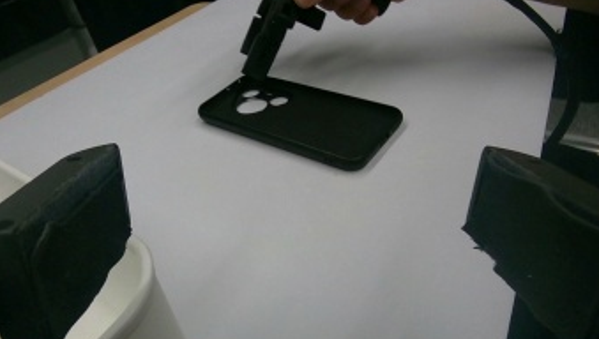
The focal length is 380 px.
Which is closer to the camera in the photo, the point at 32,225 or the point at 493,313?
the point at 32,225

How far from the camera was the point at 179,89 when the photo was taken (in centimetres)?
41.0

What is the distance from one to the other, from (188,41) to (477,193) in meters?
0.51

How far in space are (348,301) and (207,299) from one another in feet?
0.25

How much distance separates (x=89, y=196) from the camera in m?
0.07

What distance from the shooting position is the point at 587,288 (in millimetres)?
67

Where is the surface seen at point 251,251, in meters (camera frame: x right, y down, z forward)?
(-0.029, 0.049, 0.224)

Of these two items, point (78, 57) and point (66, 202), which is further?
point (78, 57)

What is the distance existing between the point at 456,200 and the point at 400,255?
0.186ft

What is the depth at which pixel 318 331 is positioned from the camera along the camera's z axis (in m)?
0.18

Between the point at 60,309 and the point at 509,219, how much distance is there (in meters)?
0.09

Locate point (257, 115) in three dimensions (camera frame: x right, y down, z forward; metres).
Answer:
(-0.039, -0.048, 0.343)

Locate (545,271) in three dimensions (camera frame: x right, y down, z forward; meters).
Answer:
(0.047, 0.019, 0.076)

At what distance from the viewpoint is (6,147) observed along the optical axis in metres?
0.35

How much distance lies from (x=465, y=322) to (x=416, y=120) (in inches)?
6.82

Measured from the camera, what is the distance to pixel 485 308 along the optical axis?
0.603 ft

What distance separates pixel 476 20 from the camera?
45.8 cm

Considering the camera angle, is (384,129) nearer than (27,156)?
Yes

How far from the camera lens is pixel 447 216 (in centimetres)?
23.1

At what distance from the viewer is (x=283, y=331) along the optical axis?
0.18 meters

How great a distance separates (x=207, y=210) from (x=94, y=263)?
179 mm

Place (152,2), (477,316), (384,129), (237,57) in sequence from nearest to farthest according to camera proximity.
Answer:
(477,316)
(384,129)
(237,57)
(152,2)

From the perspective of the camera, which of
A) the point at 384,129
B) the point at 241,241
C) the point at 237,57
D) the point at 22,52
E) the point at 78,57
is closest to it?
the point at 241,241
